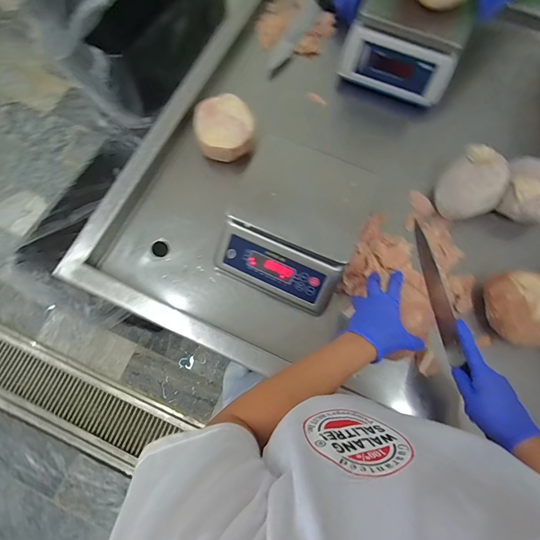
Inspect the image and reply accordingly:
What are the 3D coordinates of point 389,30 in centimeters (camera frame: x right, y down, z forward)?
(25.0, -50.3, 71.4)

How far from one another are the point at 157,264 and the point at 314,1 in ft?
2.694

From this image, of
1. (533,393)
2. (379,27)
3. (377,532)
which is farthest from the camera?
(379,27)

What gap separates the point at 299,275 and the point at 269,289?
0.210 feet

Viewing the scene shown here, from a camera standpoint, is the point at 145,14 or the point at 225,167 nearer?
the point at 225,167

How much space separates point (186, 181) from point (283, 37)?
0.458 m

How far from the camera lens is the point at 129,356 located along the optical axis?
4.645ft

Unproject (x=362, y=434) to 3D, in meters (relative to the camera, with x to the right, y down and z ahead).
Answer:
(0.075, 0.133, 0.280)

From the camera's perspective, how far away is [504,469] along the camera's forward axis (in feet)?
0.966

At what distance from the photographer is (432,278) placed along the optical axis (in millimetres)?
555

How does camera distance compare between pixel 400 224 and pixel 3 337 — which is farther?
pixel 3 337

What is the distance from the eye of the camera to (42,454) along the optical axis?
1.303 m

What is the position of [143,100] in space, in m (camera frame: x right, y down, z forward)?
(-0.400, -0.535, 1.094)

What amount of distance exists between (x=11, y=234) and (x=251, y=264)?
58.36 inches

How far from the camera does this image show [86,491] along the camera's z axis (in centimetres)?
127.9

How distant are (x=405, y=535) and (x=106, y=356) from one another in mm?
1440

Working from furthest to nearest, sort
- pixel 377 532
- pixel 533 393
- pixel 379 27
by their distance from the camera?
pixel 379 27
pixel 533 393
pixel 377 532

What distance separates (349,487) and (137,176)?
0.647 m

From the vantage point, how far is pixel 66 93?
72.35 inches

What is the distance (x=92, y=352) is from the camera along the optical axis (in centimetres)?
142.2

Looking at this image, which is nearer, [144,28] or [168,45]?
[144,28]

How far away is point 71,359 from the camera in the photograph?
142.2 centimetres

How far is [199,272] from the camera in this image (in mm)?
668
